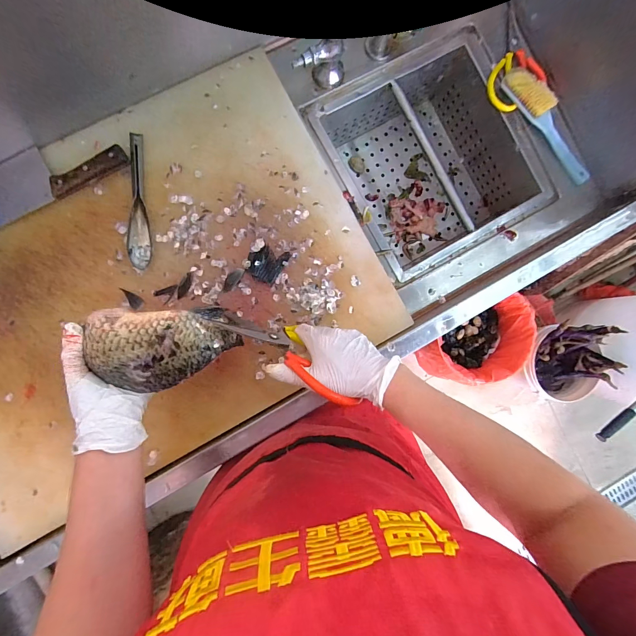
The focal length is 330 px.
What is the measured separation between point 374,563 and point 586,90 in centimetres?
69.7

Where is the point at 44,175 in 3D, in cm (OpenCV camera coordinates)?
(-40.0, -20.9, 48.0)

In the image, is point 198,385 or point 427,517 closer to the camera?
point 427,517

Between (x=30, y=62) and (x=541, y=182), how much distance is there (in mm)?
758

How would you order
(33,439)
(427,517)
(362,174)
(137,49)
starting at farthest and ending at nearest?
1. (362,174)
2. (33,439)
3. (137,49)
4. (427,517)

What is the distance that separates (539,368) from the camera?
1148 millimetres

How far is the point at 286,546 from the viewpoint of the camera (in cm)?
21.0

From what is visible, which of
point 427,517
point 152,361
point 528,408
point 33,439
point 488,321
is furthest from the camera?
point 528,408

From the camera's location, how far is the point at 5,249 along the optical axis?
1.590 feet

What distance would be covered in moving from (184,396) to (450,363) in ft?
2.458

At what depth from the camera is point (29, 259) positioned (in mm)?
487

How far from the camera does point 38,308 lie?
1.589 ft

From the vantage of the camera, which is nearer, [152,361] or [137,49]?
[152,361]

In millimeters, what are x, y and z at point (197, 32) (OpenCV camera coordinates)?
(-169, -401, 460)

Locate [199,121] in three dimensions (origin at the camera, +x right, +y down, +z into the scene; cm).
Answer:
(-18.2, -30.1, 50.4)

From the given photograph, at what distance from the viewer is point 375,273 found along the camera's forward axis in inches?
20.42

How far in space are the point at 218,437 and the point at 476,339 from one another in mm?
875

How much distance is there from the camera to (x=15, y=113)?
43.3 centimetres

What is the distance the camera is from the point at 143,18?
0.415m

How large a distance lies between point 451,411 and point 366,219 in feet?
1.142

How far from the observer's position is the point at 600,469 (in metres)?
1.287

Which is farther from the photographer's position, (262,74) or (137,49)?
(262,74)

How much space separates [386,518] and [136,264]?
46.9 cm
